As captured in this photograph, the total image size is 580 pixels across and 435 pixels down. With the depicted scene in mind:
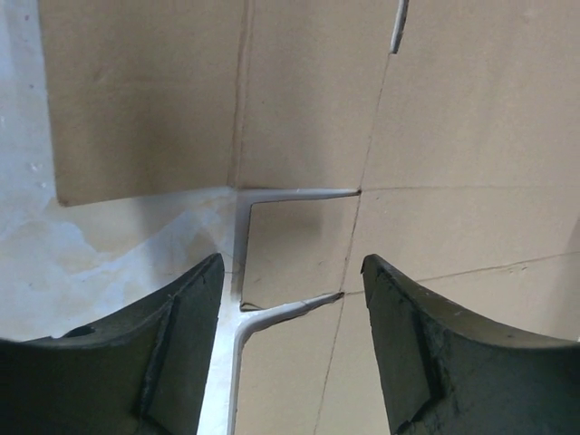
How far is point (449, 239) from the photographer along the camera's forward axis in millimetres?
215

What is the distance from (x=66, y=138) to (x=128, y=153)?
0.018 meters

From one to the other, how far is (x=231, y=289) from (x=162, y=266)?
1.31 inches

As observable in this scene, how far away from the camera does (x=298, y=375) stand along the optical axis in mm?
204

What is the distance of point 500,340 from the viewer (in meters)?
0.062

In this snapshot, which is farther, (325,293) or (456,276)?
(456,276)

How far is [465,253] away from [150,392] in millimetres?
209

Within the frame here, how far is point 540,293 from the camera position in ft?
0.991

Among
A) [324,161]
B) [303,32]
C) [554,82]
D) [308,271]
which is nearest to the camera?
[303,32]

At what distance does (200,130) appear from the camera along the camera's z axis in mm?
127

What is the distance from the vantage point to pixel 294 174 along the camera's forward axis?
5.95 inches

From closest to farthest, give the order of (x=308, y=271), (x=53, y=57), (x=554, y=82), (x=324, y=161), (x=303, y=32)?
(x=53, y=57) → (x=303, y=32) → (x=324, y=161) → (x=308, y=271) → (x=554, y=82)

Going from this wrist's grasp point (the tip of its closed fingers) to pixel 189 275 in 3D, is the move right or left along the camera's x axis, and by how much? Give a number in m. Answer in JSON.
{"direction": "left", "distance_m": 0.036}

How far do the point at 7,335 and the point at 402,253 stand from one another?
18.3 cm

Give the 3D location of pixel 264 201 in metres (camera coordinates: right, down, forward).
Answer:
(-0.013, -0.007, 0.150)

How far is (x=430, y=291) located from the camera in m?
0.104

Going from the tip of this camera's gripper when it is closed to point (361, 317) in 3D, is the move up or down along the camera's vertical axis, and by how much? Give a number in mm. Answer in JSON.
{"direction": "down", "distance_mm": 39}

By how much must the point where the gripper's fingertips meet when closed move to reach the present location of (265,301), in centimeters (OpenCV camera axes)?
(-1.5, 2.1, 2.3)

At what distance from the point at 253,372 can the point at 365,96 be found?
0.148 metres

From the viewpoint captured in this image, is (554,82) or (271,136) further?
(554,82)

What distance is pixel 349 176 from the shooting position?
0.537ft

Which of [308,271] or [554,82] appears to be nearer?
[308,271]

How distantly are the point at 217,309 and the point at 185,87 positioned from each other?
83 mm

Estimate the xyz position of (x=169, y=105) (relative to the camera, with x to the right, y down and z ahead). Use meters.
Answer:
(-0.043, -0.038, 0.119)

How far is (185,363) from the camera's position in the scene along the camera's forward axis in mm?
100

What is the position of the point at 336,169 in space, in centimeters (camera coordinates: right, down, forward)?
(1.9, -2.2, 15.9)

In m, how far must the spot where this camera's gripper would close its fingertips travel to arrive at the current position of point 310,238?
0.022
